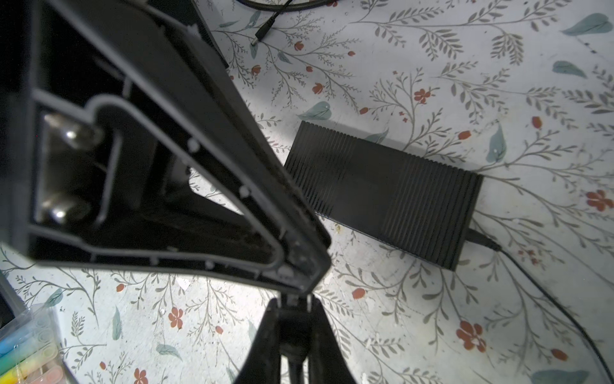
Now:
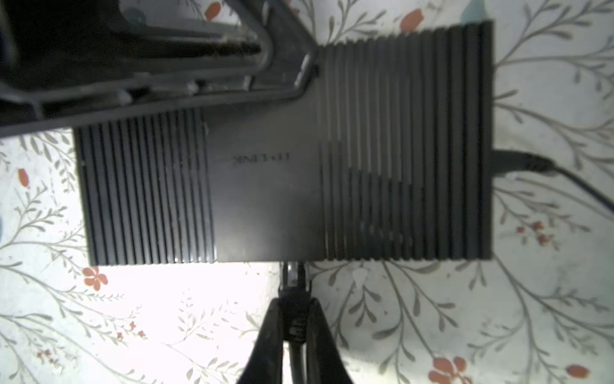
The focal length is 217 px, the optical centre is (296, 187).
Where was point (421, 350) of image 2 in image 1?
[453, 313]
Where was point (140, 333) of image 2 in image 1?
hidden
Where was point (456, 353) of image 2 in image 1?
[476, 321]
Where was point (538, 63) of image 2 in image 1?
[531, 167]
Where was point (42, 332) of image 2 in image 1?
hidden
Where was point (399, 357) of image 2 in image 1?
[438, 314]
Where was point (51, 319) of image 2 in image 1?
hidden
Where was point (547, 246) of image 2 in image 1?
[538, 266]
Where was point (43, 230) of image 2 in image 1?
hidden
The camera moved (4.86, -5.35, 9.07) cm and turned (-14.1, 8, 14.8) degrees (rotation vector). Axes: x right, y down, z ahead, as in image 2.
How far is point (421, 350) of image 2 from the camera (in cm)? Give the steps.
Match in image 1: (453, 313)
Lens distortion: small, but non-square pixels can throw off triangulation
Estimated depth ≈ 9.7 cm
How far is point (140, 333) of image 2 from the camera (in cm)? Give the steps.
Match in image 1: hidden, so can't triangulate
Estimated depth ≈ 11.4 cm
